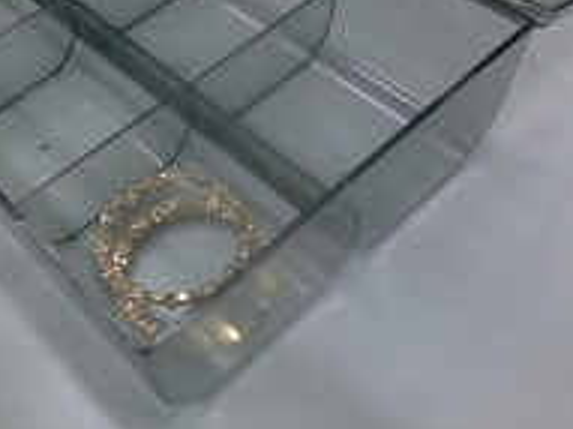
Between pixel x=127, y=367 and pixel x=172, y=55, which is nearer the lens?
pixel x=127, y=367

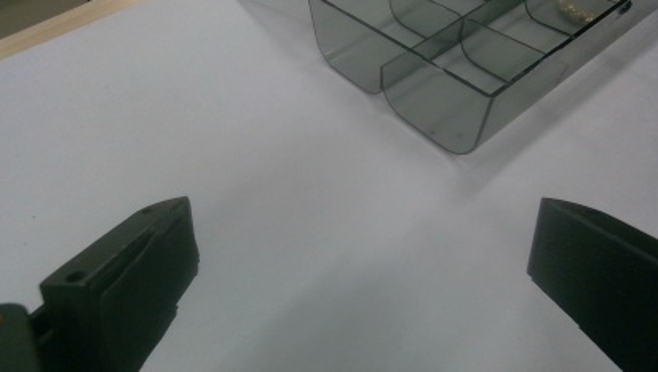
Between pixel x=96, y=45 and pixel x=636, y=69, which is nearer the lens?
pixel x=636, y=69

